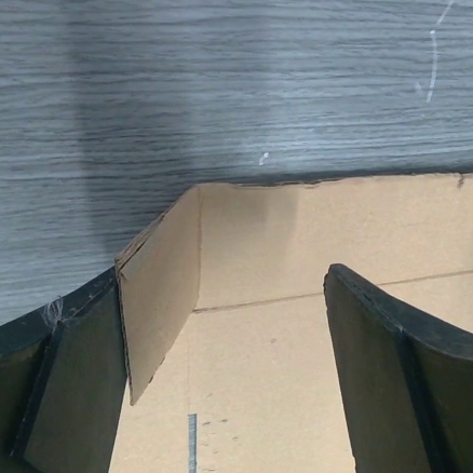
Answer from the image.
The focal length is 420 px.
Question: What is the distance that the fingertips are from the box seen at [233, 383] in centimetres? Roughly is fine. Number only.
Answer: 9

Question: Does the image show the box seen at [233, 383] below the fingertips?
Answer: yes

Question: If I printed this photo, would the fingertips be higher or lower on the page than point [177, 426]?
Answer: higher

